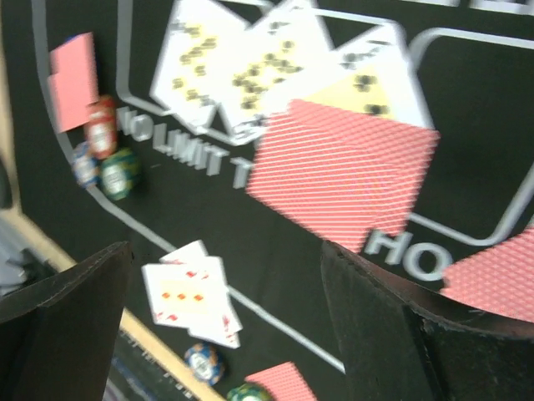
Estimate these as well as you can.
Prompt: If the camera image is displayed rotated a half-turn, which side, right or left, would the red-backed card located at 317,180 be on relative to the playing card located at 206,25?
Response: left

Prompt: In the image, which direction should the red-backed card located at 317,180 be nudged to increase its distance from the playing card located at 206,25, left or right?
Response: right

